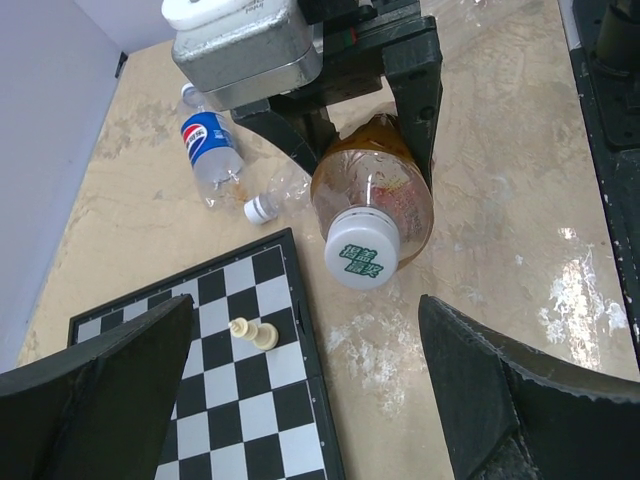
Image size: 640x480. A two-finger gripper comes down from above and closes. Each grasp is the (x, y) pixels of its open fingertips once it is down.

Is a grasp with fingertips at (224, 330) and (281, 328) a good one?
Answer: Yes

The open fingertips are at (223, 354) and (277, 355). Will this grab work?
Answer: No

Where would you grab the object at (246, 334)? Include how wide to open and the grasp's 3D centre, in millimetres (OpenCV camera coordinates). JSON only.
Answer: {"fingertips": [[226, 333], [279, 330]], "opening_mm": 55, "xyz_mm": [-66, 80, 348]}

